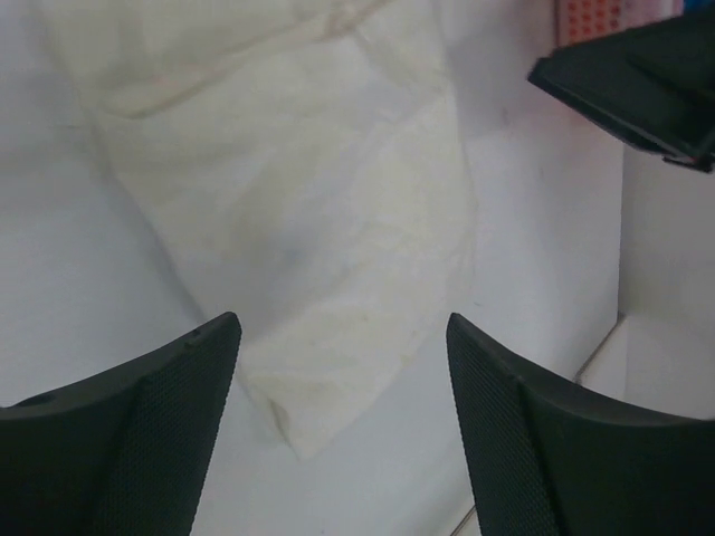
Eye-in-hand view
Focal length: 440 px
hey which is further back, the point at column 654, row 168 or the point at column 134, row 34 the point at column 654, row 168
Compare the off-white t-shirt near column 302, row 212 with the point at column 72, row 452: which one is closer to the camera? the point at column 72, row 452
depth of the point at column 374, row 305 327 mm
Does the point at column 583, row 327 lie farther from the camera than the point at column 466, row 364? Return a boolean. true
